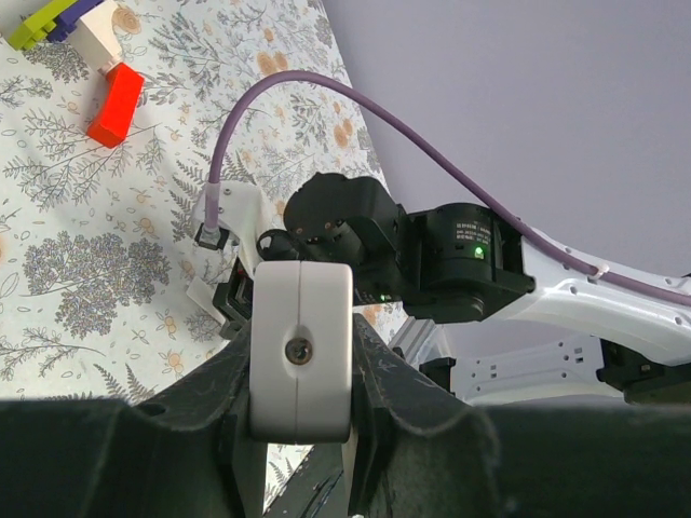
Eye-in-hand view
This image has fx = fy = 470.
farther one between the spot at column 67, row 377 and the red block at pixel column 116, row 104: The red block at pixel column 116, row 104
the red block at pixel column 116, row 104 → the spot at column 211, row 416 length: 41.3 cm
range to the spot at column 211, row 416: 7.0 cm
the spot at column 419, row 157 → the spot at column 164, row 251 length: 56.6 cm
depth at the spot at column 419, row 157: 87.7 cm
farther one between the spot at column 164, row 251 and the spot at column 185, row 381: The spot at column 164, row 251
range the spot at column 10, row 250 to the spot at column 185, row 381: 32.4 cm
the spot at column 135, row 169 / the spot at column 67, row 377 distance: 19.9 cm
